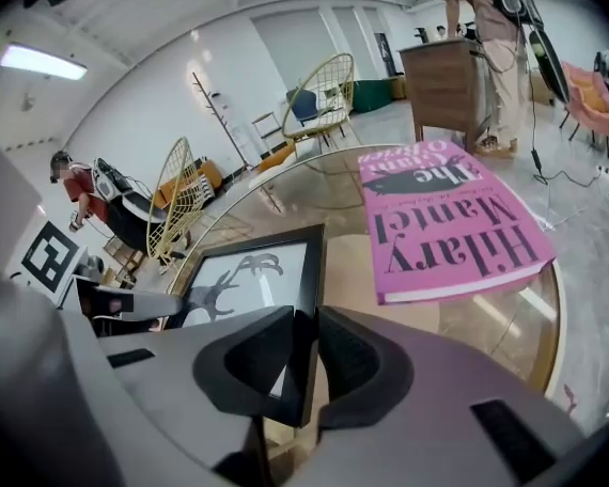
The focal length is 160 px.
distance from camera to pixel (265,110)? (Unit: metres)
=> Approx. 2.215 metres.
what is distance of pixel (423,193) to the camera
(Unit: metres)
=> Approx. 0.138 metres.
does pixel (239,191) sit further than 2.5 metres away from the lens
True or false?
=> False.
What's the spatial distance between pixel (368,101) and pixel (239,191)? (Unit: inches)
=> Approx. 116.4 inches.
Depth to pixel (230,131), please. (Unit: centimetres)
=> Approx. 206.9 centimetres.
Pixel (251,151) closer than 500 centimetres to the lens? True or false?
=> True.
